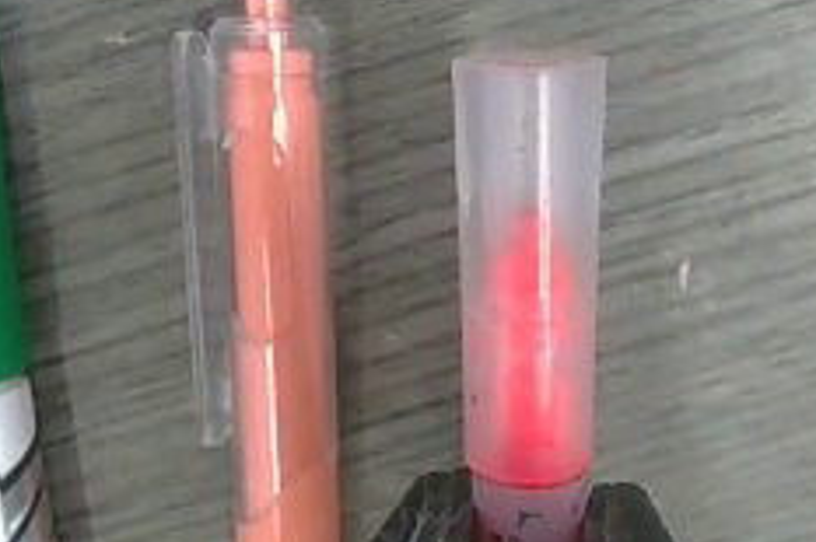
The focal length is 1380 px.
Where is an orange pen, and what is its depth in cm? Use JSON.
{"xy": [250, 78], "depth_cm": 13.6}
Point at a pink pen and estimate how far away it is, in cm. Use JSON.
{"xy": [530, 113], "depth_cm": 11.6}
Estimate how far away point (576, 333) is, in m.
0.123
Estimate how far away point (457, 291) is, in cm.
15.2
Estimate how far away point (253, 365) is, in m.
0.144
